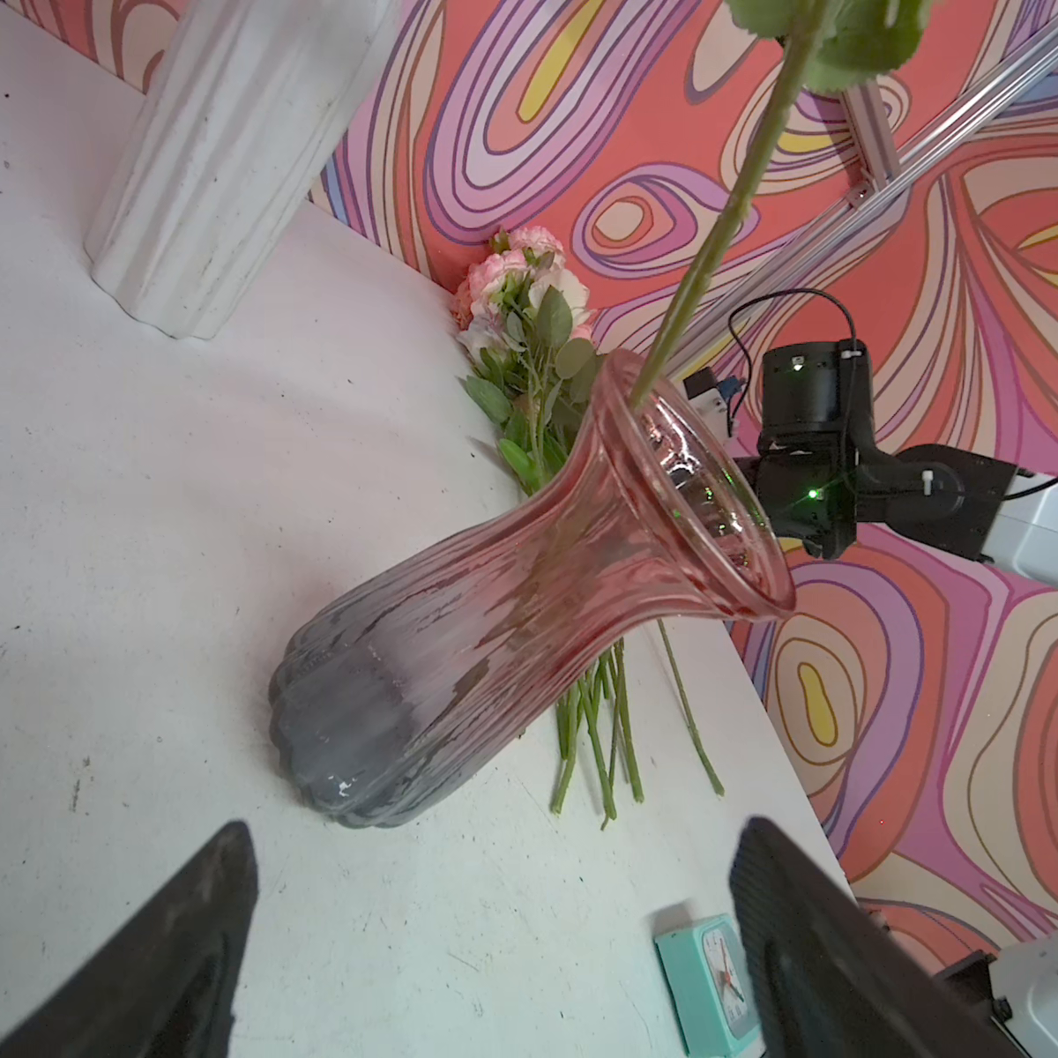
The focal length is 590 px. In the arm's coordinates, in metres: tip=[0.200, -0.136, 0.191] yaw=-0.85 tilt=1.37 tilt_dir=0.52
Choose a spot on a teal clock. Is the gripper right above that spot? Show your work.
Teal clock: pixel (698, 949)
Spot straight below the gripper: (72, 1035)
Error right in the picture ~ 0.325 m
Error up in the picture ~ 0.064 m
Picture right, in the arm's axes = (cos(yaw), sin(yaw)) = (cos(-0.85), sin(-0.85)) = (0.660, -0.751)
Picture up, in the arm's axes = (-sin(yaw), cos(yaw)) = (0.751, 0.660)
Move = error right * picture right + error up * picture up = 0.325 * (0.660, -0.751) + 0.064 * (0.751, 0.660) = (0.263, -0.202) m
Target = tip + move = (0.200, -0.136) + (0.263, -0.202) = (0.463, -0.338) m
Distance to move = sqrt(0.263**2 + (-0.202)**2) = 0.332 m
Lined up (within 0.02 m)? 0.332 >= 0.02, so no
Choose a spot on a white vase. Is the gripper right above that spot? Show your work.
White vase: pixel (270, 68)
Spot straight below the gripper: (72, 1035)
Error right in the picture ~ -0.111 m, ignoring height (the point only appears right of the landing spot because of the viewpoint)
Error up in the picture ~ 0.288 m
Picture right, in the arm's axes = (cos(yaw), sin(yaw)) = (cos(-0.85), sin(-0.85)) = (0.660, -0.751)
Picture up, in the arm's axes = (-sin(yaw), cos(yaw)) = (0.751, 0.660)
Move = error right * picture right + error up * picture up = -0.111 * (0.660, -0.751) + 0.288 * (0.751, 0.660) = (0.143, 0.273) m
Target = tip + move = (0.200, -0.136) + (0.143, 0.273) = (0.343, 0.137) m
Distance to move = sqrt(0.143**2 + 0.273**2) = 0.308 m
Lined up (within 0.02 m)? 0.308 >= 0.02, so no
